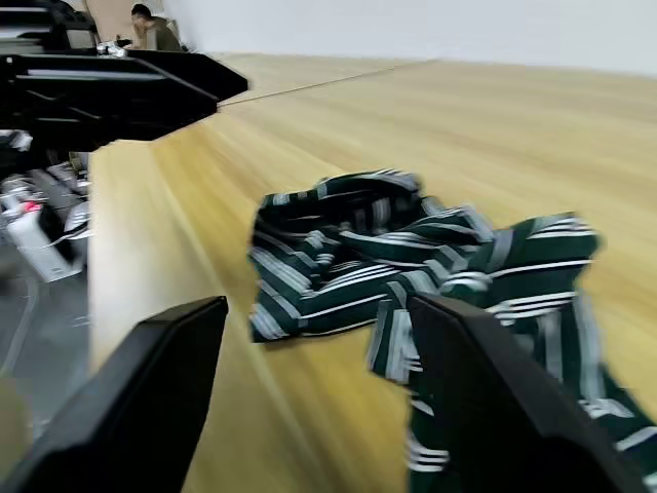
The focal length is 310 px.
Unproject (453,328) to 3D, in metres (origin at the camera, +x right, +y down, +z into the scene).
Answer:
(0.030, 0.015, 0.074)

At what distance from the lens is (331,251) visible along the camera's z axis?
0.242 m

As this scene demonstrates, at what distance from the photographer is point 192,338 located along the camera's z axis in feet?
0.257

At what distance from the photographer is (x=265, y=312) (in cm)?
21.1

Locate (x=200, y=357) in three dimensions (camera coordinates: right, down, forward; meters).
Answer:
(-0.034, 0.025, 0.083)

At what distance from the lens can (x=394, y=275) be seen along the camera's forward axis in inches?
8.39

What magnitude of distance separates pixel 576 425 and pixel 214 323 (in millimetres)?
86

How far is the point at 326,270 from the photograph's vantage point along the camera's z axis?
0.762 ft

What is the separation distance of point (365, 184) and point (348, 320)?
119mm

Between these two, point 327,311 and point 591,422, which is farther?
point 327,311

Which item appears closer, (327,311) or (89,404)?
(89,404)

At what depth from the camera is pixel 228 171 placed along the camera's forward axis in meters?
0.447

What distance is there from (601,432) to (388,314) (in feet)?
0.480

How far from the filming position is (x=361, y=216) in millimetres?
268

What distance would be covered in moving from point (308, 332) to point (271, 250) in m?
0.090

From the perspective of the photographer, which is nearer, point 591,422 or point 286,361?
point 591,422

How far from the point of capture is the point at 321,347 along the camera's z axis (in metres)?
0.199

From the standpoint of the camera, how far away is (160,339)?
2.66 inches

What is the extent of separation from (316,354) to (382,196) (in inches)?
5.68

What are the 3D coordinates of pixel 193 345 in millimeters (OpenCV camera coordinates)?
(-34, 20, 79)

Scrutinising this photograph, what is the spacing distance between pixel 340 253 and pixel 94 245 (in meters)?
0.278
